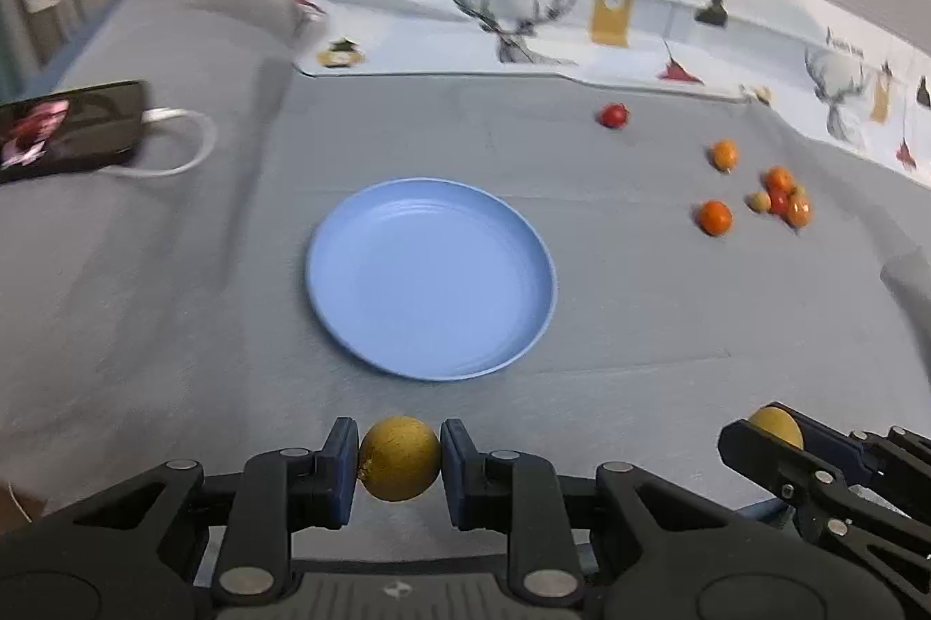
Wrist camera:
Operator: In a camera coordinate system whose z axis points into the scene, would the yellow fruit located at (399,454) sit at a higher z than the phone?
Robot: No.
Operator: If you tore the picture into two strips with a vertical tear separating the yellow fruit located at (399,454) from the phone, which strip would the yellow fruit located at (399,454) be on, the left or right strip?
Robot: Right.
Operator: Relative to the phone, is steering to the left a move toward or away from it?
Robot: Toward.
